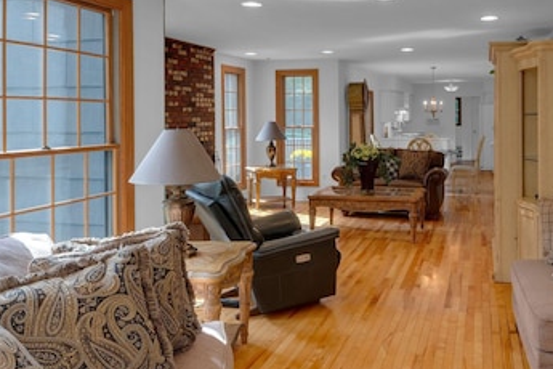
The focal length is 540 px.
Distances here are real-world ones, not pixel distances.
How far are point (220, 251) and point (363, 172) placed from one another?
11.1 feet

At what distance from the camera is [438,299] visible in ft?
13.7

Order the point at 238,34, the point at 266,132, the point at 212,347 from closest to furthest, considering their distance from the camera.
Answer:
1. the point at 212,347
2. the point at 238,34
3. the point at 266,132

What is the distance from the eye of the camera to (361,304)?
13.7ft

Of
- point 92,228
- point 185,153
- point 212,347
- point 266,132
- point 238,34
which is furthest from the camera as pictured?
point 266,132

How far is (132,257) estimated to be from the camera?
6.60 feet

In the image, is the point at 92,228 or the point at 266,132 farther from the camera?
the point at 266,132

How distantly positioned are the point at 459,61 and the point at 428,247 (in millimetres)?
4497

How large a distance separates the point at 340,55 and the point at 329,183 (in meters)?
2.20

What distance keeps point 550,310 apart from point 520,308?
1.73 ft

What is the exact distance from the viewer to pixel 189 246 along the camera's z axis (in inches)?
123

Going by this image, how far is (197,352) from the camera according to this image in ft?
7.04

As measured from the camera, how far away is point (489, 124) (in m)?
13.8

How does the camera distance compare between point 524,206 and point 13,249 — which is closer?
point 13,249

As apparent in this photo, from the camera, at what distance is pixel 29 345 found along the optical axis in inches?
65.7

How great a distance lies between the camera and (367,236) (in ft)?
21.1

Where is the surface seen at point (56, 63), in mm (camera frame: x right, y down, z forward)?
(-1275, -722, 3314)

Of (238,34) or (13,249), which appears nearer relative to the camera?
(13,249)

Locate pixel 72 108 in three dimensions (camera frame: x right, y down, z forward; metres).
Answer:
(-1.23, -0.48, 3.46)

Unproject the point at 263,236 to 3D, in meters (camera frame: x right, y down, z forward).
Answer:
(-0.08, 0.39, 4.26)

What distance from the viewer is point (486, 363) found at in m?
3.09

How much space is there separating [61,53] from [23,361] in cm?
229

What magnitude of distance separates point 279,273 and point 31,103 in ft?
6.33
